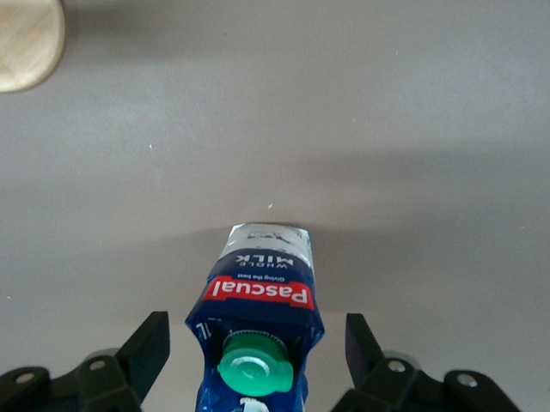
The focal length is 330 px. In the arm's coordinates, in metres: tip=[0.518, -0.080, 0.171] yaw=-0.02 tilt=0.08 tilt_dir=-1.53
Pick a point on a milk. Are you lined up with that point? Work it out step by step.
Milk: pixel (259, 331)
Going straight down, the gripper lands at: (256, 335)
Gap right in the picture ≈ 0.003 m
Gap up in the picture ≈ 0.007 m
Picture right, in the arm's axes = (cos(yaw), sin(yaw)) = (cos(-0.02), sin(-0.02)) = (1.000, -0.020)
Picture up, in the arm's axes = (-sin(yaw), cos(yaw)) = (0.020, 1.000)
Move = gap right · picture right + gap up · picture up = 0.003 · (1.000, -0.020) + 0.007 · (0.020, 1.000) = (0.003, 0.007) m
New position = tip + move = (0.518, -0.080) + (0.003, 0.007) = (0.521, -0.073) m
Distance to move = √(0.003² + 0.007²) = 0.008 m
Lined up (within 0.02 m)? 0.008 < 0.02, so yes
